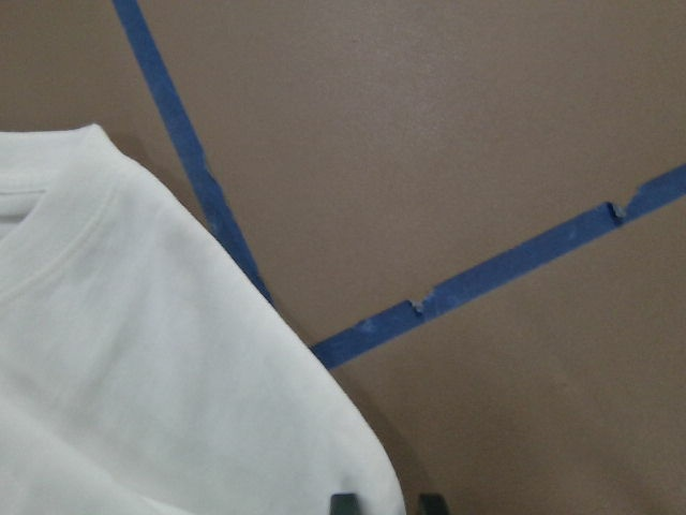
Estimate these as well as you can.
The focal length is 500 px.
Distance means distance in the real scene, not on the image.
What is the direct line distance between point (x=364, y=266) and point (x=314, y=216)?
Just about 2.7 cm.

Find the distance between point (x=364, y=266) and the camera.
Roughly 17.5 cm.

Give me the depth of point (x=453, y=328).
It's about 16.6 cm away.

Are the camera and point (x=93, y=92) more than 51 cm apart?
no

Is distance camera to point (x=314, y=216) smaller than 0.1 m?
no

